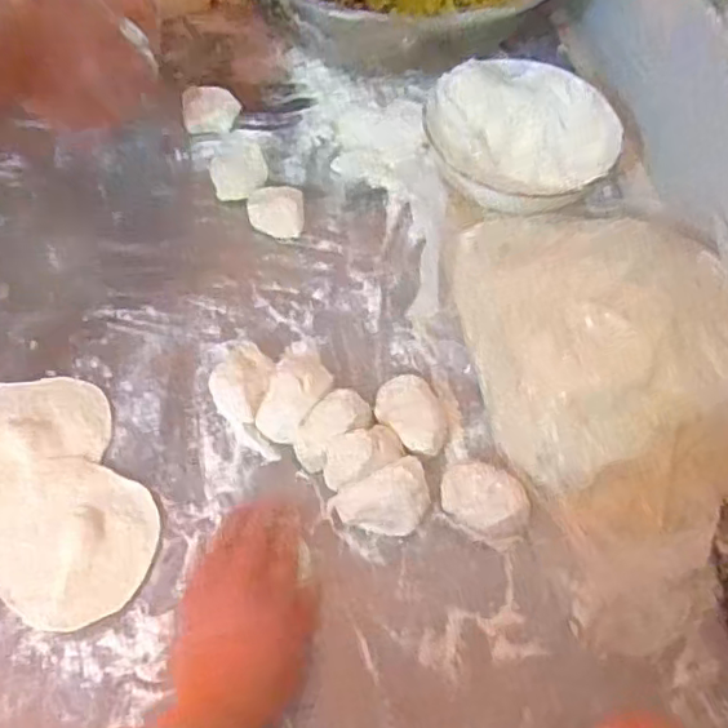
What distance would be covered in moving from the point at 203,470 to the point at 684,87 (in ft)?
1.723

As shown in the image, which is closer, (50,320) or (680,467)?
(680,467)

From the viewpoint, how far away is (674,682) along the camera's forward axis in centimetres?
49.3

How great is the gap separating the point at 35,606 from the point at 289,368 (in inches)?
9.13

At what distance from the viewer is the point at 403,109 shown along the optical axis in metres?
0.741

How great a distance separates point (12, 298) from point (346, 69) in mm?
398

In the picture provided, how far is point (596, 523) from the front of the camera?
0.525m

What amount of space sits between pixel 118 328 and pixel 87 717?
0.950 ft

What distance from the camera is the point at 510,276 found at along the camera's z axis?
574 mm

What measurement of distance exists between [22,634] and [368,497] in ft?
0.777

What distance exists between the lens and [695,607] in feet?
1.686

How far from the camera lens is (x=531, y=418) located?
541 millimetres

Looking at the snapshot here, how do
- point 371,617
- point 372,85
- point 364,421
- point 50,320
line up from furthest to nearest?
point 372,85 → point 50,320 → point 364,421 → point 371,617

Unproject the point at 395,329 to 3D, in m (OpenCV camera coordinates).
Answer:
(0.026, -0.028, 0.628)

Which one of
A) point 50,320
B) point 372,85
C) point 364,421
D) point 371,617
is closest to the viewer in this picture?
point 371,617

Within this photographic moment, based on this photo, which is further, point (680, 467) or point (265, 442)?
point (265, 442)

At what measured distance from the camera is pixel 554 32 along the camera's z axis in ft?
2.842

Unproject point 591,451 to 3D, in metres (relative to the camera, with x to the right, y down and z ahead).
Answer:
(0.155, 0.059, 0.519)

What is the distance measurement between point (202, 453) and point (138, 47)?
0.332 meters

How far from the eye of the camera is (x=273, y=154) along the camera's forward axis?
736 millimetres

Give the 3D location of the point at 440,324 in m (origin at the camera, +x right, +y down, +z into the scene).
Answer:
(0.064, -0.033, 0.636)

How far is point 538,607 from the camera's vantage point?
512mm

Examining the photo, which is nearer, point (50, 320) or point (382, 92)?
point (50, 320)
